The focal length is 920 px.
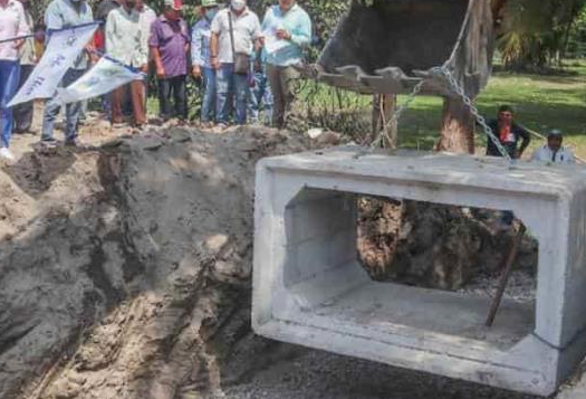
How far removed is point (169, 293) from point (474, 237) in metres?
4.15

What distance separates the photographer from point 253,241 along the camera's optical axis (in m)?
7.17

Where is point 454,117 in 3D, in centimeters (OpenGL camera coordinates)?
(200, 101, -1148)

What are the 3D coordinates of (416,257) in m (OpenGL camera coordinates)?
(1.24, -0.58, -9.32)

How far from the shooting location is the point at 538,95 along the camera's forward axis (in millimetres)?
24518

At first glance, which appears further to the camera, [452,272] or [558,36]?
[558,36]

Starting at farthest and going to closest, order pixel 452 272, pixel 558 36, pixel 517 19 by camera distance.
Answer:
pixel 558 36 > pixel 517 19 > pixel 452 272

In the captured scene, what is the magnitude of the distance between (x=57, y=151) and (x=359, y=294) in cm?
263

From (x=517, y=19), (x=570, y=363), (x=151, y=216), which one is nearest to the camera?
(x=570, y=363)

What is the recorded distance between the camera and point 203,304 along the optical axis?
7.15 meters

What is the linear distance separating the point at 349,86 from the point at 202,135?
7.92 ft

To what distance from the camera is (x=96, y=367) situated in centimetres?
638

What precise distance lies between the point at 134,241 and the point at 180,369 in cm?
101

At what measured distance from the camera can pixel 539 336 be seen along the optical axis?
582cm

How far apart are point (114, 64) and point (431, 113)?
11.7 metres

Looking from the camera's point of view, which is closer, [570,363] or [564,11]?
[570,363]

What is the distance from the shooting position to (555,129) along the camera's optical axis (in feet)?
57.1

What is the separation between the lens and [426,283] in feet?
30.6

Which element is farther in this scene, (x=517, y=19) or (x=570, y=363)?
(x=517, y=19)

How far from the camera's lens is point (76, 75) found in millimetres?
9035

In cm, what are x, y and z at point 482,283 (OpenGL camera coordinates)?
(196, -87, -969)

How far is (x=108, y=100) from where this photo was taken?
1124 centimetres

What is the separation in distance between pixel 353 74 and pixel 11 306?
2673 millimetres
